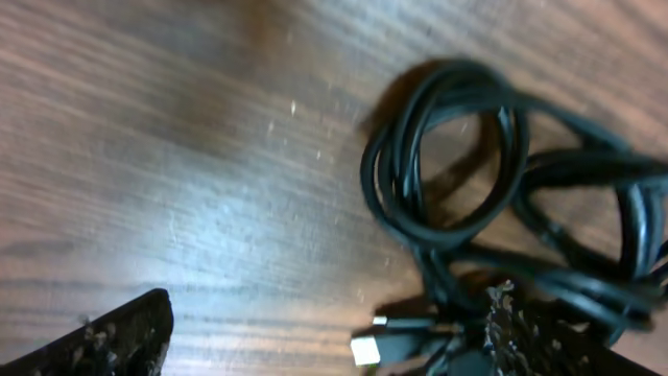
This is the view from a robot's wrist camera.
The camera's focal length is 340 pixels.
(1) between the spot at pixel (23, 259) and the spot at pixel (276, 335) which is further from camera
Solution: The spot at pixel (276, 335) is further.
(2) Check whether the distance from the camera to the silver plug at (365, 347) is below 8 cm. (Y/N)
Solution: N
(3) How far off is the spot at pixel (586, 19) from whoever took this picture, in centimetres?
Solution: About 11.7 cm from the camera.
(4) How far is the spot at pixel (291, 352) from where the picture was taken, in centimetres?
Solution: The camera is 17.2 cm from the spot at pixel (291, 352).
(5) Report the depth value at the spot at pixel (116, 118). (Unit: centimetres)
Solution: Somewhere near 11.3 cm.
